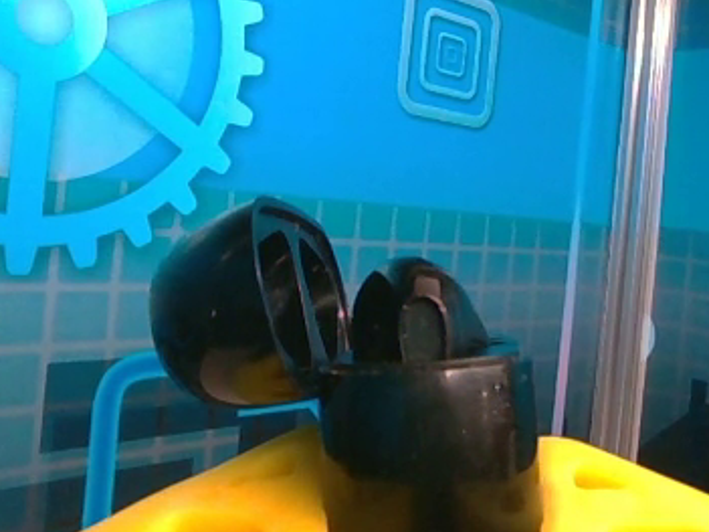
[INFO] the black charging case at pixel column 431, row 518 vs point column 261, row 27 nearer: the black charging case at pixel column 431, row 518
[INFO] point column 687, row 387 vs point column 582, row 466 nearer: point column 582, row 466
[INFO] point column 360, row 270 vs point column 261, row 474 nearer: point column 261, row 474
[INFO] point column 689, row 207 vs point column 326, row 219 nearer: point column 326, row 219
